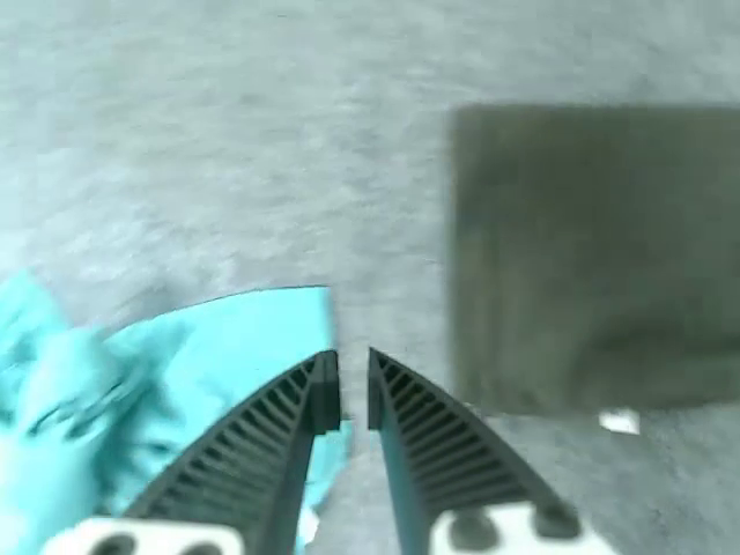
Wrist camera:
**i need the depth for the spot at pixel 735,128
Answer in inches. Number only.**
11.0

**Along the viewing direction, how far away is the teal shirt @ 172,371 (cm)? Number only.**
28.6

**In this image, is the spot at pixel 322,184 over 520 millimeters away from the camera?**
Nope.

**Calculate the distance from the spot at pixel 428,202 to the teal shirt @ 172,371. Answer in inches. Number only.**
6.7

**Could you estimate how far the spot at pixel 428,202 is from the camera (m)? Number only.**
0.294

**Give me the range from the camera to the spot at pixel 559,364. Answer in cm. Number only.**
28.1

